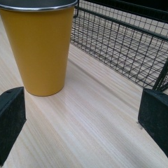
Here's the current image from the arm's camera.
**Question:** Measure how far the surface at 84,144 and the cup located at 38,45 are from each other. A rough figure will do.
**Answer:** 11 cm

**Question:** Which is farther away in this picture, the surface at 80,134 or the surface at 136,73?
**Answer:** the surface at 136,73

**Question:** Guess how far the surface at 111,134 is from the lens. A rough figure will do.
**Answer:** 17 cm

